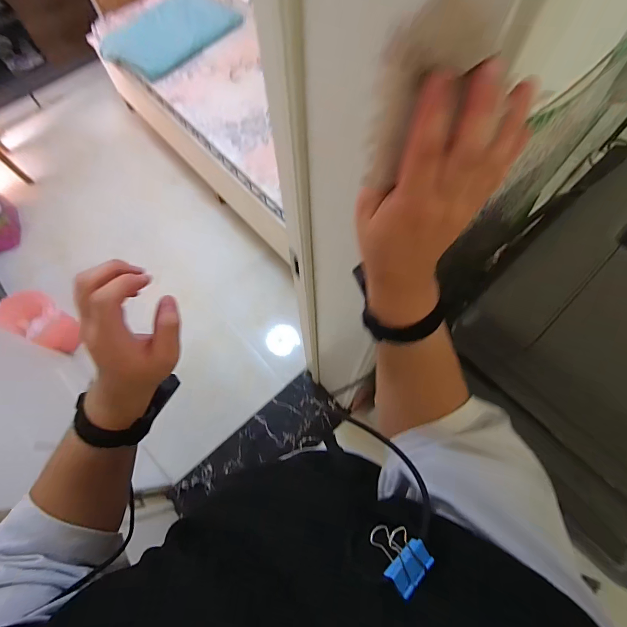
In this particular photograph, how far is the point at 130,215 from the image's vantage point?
6.632ft

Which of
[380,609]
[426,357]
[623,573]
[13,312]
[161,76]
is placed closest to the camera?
[426,357]

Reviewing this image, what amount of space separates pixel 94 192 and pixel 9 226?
45.9 cm

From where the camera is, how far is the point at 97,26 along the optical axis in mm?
1898

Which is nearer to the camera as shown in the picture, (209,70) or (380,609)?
(380,609)

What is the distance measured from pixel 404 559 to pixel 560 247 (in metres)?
0.412

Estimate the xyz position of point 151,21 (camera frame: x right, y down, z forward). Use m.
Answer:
(-0.858, -1.544, 1.859)

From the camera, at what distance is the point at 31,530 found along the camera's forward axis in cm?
34.1

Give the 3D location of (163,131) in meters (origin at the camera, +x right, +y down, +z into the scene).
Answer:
(-0.835, -1.017, 1.958)

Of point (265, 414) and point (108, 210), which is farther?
point (108, 210)

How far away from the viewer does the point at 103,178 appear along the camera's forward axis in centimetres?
207.5

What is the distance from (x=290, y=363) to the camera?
2008mm

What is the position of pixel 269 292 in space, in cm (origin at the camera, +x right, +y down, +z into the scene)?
(-25.5, -11.9, 203.4)

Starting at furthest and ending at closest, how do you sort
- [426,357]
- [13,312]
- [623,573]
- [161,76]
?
[161,76], [13,312], [623,573], [426,357]

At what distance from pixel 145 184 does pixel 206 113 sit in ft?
1.982

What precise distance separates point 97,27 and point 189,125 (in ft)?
3.012

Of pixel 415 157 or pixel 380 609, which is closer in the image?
pixel 415 157

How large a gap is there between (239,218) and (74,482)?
5.961 ft

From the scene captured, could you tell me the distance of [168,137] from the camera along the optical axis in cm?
197.9

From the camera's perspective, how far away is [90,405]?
1.149 ft

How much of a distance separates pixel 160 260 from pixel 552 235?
1.928 meters

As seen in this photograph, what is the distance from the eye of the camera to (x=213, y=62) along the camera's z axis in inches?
69.49

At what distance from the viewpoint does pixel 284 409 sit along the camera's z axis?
162.4 cm
